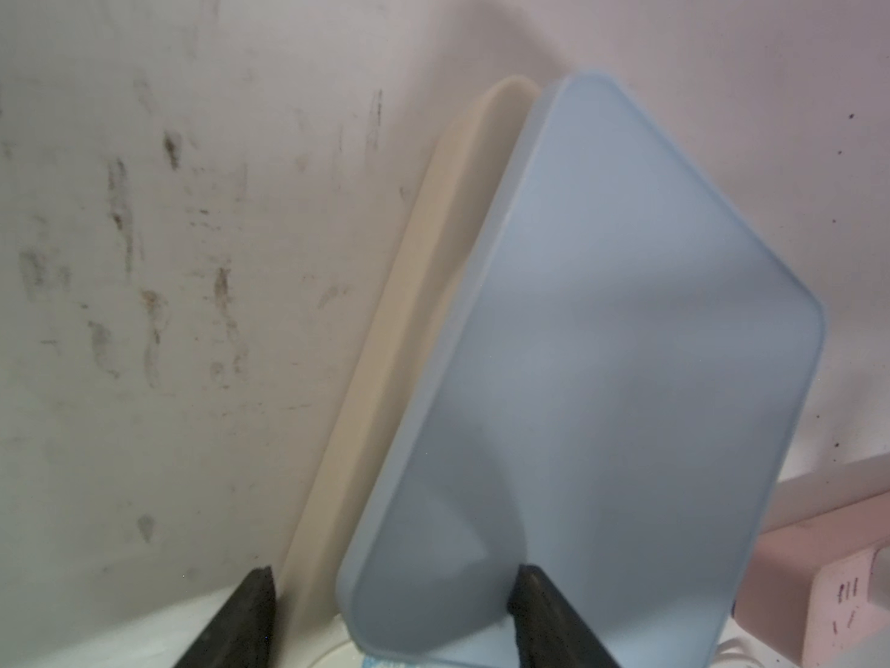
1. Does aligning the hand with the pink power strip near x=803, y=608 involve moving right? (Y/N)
Y
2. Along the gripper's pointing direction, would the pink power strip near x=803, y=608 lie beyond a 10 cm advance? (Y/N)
N
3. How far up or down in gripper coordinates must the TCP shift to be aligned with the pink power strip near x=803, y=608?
down: 7.2 cm
